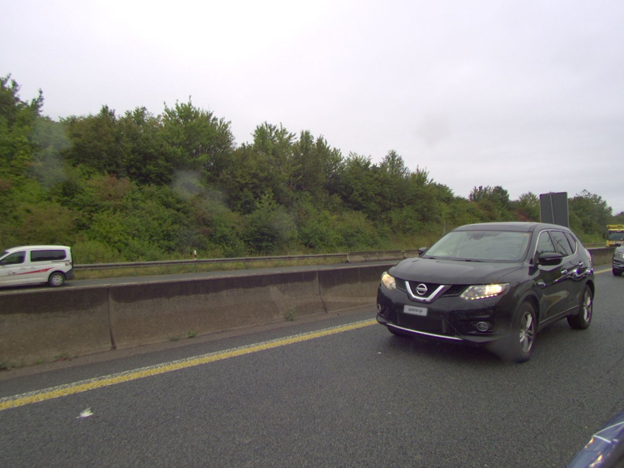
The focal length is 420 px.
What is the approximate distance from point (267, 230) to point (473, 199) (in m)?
60.2

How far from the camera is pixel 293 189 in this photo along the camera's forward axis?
154ft

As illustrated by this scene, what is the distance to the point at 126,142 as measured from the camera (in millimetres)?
31256

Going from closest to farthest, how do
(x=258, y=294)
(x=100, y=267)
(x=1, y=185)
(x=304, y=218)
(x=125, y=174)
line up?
(x=258, y=294) → (x=100, y=267) → (x=1, y=185) → (x=125, y=174) → (x=304, y=218)

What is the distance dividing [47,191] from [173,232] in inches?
336

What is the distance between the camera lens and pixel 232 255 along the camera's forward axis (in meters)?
31.3

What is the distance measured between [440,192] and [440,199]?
138 cm

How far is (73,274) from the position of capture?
20892 mm

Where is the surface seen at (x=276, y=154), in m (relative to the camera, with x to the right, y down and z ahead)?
(-4.22, -8.87, 47.85)

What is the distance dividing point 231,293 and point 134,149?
28937 millimetres

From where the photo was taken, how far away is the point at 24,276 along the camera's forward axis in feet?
54.9

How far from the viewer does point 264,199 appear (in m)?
36.6

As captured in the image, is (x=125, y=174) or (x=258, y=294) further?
(x=125, y=174)

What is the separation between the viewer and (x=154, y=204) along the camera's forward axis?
1140 inches

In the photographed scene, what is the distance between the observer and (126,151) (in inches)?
1220

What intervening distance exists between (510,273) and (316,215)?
1539 inches

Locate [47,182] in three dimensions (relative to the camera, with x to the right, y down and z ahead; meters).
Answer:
(-17.77, -3.34, 26.35)

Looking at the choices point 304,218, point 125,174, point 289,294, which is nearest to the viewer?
point 289,294

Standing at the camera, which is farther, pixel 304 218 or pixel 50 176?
pixel 304 218

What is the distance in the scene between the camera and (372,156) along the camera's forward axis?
53117 millimetres

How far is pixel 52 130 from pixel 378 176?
37203mm

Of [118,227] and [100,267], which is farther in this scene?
[118,227]

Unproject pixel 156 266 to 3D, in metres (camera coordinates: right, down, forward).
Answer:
(-9.52, 1.88, 24.64)
